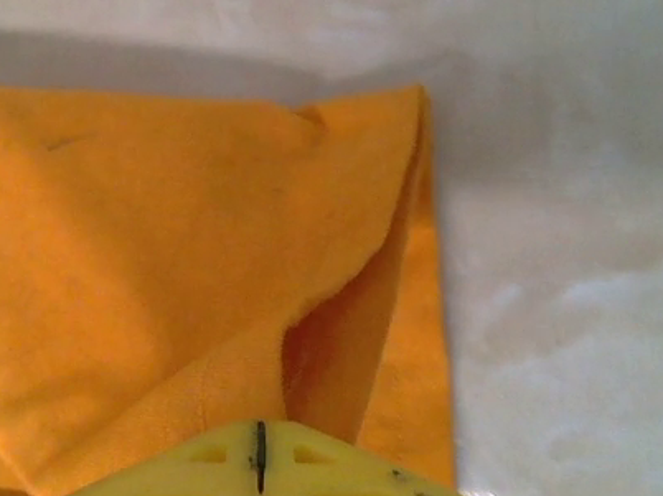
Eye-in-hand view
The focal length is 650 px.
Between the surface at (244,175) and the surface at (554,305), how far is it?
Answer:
~8 cm
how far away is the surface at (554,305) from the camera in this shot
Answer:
~16 cm
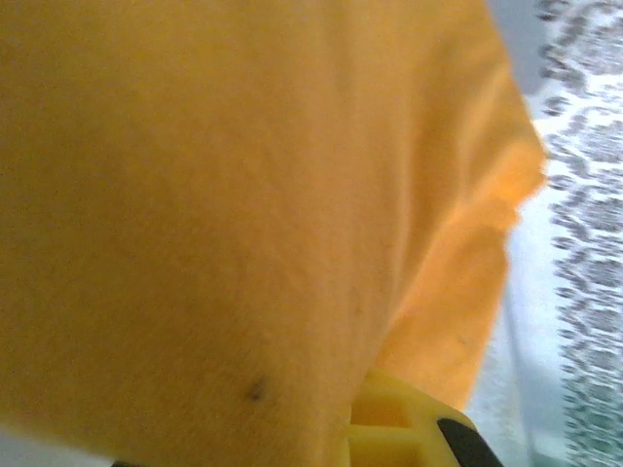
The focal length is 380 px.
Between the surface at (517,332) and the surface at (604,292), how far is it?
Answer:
~9 cm
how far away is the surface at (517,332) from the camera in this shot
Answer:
~39 cm
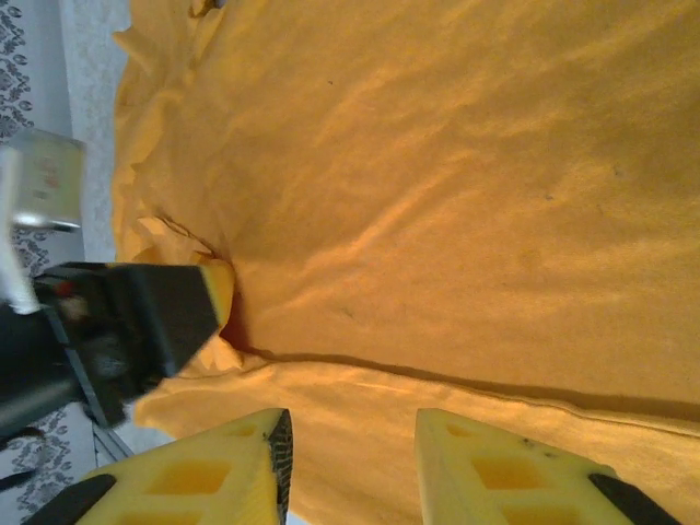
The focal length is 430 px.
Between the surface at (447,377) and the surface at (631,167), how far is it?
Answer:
~11 cm
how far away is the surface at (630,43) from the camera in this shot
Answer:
~13 cm
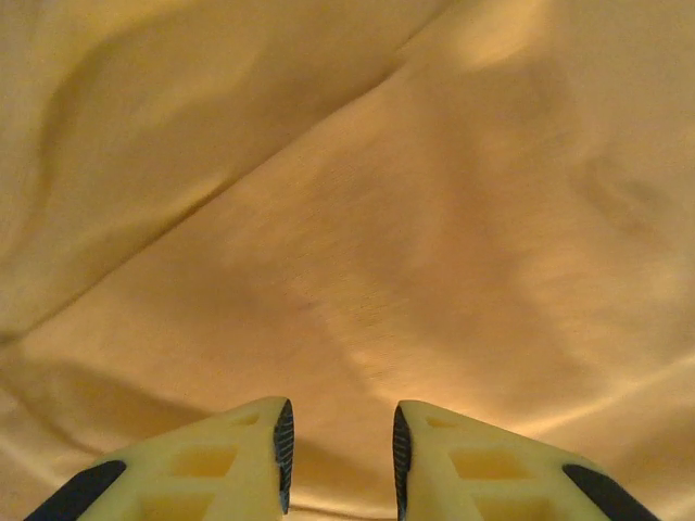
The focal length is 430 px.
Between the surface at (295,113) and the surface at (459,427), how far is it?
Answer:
~9 cm
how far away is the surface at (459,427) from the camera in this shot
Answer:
~8 cm
